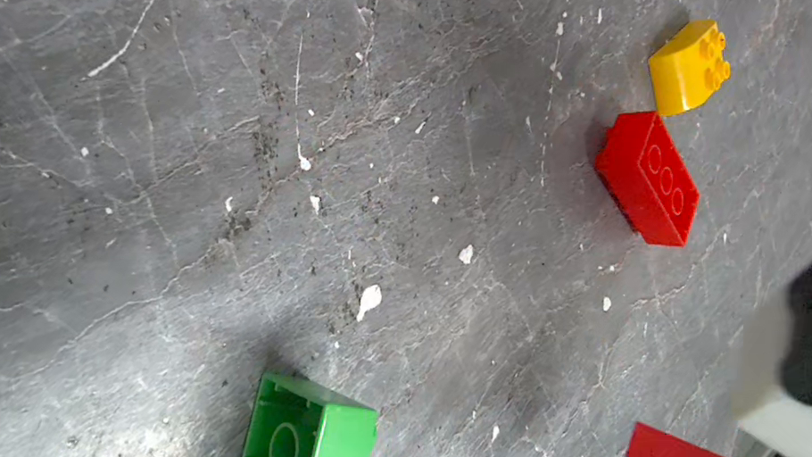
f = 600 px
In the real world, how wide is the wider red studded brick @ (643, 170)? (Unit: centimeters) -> About 3.9cm.
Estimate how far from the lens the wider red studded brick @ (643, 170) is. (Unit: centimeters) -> About 28.0cm.
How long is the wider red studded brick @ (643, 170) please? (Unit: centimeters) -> About 7.0cm.
